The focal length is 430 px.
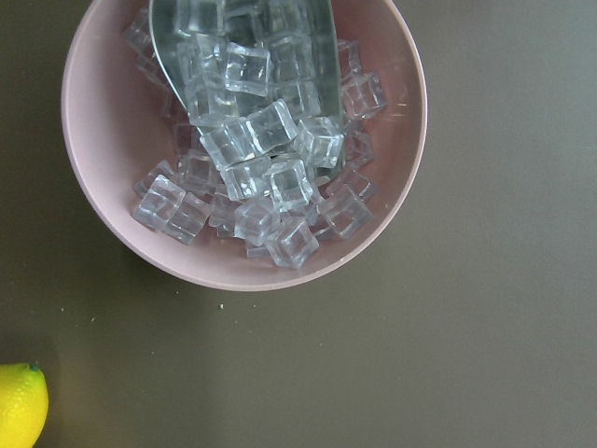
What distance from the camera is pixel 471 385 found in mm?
354

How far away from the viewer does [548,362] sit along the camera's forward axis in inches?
14.07

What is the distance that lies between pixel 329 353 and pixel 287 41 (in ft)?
0.76

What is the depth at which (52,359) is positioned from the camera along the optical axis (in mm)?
332

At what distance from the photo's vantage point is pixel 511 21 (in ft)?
1.12

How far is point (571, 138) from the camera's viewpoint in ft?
1.15

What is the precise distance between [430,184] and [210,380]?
9.20 inches

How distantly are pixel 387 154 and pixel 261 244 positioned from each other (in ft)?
0.33

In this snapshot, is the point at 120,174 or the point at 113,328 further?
the point at 113,328

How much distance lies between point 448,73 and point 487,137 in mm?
60

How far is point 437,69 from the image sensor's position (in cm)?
34.0

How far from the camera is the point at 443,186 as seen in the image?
0.34 meters

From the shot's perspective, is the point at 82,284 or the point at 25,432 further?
the point at 82,284

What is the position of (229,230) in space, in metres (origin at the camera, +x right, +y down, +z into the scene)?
(-0.047, 0.005, 0.290)

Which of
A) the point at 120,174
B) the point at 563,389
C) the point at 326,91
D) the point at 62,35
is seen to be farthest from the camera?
the point at 563,389

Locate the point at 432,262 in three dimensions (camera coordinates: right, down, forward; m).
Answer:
(0.107, 0.032, 0.347)

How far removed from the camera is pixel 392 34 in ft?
0.82

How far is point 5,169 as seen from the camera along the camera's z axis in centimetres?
32.4

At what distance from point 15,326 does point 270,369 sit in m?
0.20

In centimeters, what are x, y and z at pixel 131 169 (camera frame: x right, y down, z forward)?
(-11.0, -3.5, 28.4)

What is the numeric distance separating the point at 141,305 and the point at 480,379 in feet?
0.92

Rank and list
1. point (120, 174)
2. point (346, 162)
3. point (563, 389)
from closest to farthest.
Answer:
point (120, 174)
point (346, 162)
point (563, 389)
